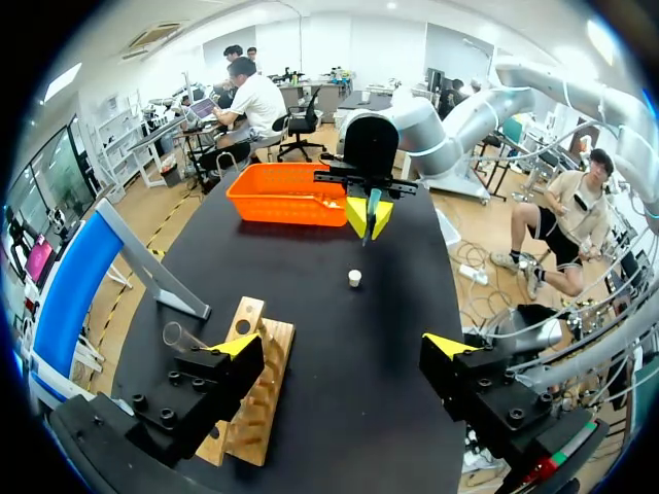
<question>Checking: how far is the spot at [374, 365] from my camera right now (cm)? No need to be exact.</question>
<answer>31 centimeters</answer>
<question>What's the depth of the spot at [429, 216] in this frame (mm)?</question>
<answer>535 millimeters</answer>
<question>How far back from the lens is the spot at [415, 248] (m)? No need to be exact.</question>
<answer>0.46 meters</answer>
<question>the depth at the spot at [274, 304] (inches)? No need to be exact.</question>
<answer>15 inches</answer>
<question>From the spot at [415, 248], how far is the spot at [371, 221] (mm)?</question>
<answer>290 millimeters</answer>
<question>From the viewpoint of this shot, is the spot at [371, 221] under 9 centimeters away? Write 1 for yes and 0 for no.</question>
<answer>0</answer>
